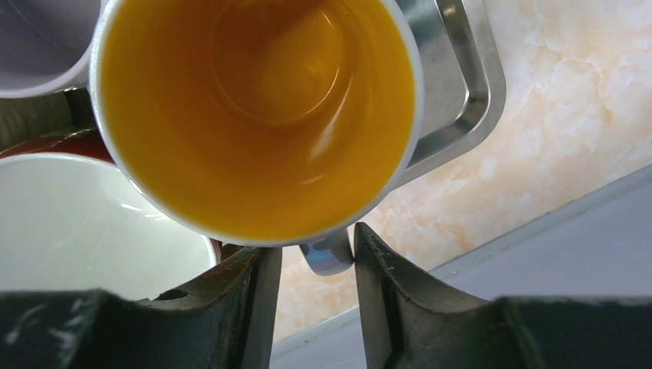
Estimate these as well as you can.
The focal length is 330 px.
**Work out how far the steel tray seen at (461, 92) is from the camera's viewpoint.
[A] 0.46 metres [B] 0.21 metres**
[B]

**Work out how far the point at (194, 130) is from the camera's viewpoint.
[A] 0.12 metres [B] 0.17 metres**
[A]

**Work out how far the point at (162, 108) is from the camera's viewpoint.
[A] 0.64 metres [B] 0.10 metres [C] 0.35 metres [D] 0.19 metres**
[B]

**Work out how far the point at (409, 216) is from the camera's viewpoint.
[A] 0.26 metres [B] 0.12 metres**
[A]

